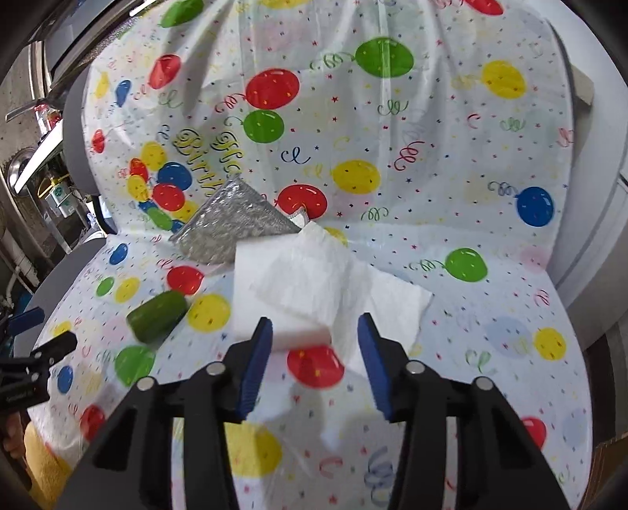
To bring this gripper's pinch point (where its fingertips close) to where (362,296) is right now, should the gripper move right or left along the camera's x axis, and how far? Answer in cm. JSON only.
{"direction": "right", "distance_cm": 4.1}

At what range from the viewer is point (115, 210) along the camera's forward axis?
0.313m

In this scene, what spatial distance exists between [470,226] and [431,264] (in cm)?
6.3

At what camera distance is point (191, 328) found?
0.179m

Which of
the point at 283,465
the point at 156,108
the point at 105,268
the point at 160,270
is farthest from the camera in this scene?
the point at 105,268

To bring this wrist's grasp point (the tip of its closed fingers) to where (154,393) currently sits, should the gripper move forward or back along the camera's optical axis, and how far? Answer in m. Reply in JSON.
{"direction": "back", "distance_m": 0.071}

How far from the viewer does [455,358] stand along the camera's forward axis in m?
0.154

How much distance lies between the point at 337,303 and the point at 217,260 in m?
0.126

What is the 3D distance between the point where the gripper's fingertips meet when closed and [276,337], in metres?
0.038

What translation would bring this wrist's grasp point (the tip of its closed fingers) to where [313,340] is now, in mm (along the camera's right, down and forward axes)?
(-1, 16, 34)

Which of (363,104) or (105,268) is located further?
(105,268)

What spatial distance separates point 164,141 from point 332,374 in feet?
0.920

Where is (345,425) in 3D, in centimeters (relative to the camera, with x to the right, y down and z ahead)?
(2.1, 10.3, 13.0)

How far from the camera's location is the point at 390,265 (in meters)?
0.232

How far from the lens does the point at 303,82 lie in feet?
0.552

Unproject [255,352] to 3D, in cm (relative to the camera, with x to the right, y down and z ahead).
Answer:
(-2.3, 3.5, 9.0)

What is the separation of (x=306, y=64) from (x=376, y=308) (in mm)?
221

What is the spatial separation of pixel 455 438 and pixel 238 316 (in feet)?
0.579

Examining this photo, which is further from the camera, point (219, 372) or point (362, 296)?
point (362, 296)

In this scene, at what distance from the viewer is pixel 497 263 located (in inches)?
8.40

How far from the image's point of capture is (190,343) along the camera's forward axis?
0.555 ft

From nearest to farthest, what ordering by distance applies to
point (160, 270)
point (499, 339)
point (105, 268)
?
1. point (499, 339)
2. point (160, 270)
3. point (105, 268)

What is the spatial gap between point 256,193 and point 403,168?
0.451 ft

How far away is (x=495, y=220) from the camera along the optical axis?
0.202 m

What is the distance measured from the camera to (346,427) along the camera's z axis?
0.129 metres

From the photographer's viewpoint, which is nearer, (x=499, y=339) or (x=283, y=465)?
(x=283, y=465)

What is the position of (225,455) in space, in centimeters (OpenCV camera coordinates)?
(-2.3, 5.0, 4.6)
